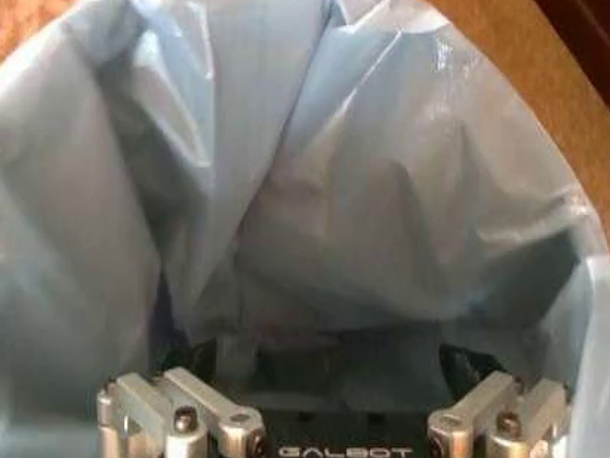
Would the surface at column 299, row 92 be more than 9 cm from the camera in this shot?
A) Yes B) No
A
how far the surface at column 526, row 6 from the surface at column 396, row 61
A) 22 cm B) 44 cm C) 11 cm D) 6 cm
B
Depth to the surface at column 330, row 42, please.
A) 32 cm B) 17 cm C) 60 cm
B
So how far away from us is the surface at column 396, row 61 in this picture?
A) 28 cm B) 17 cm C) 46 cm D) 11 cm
B
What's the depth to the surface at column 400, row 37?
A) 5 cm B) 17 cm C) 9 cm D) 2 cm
B
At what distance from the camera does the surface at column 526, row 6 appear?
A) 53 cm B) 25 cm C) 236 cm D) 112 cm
A
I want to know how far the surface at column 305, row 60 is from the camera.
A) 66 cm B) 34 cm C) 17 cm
C
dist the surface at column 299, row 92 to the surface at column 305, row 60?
1 cm
